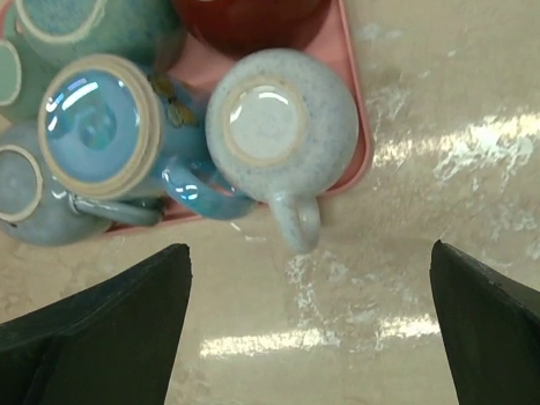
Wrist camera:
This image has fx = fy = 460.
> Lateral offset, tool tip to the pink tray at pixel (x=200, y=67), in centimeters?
Left by 8.8 centimeters.
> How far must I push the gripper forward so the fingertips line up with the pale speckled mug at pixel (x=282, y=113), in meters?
0.118 meters.
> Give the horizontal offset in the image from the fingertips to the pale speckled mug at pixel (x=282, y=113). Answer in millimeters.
Left by 16 millimeters.
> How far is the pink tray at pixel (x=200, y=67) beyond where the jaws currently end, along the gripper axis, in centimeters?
22.9 centimeters.
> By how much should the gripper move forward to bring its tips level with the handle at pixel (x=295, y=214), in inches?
3.5 inches.
